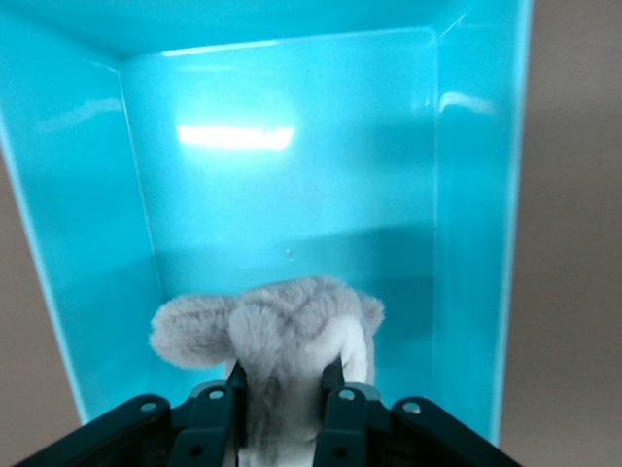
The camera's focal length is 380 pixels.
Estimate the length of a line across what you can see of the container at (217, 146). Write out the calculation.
Actual size: about 24.3 cm
Opposite edges: (23, 220), (514, 220)
Size in the image = 514 - 23 = 491 px
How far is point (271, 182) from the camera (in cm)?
27.2
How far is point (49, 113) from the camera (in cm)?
20.2
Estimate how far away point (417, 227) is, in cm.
27.7
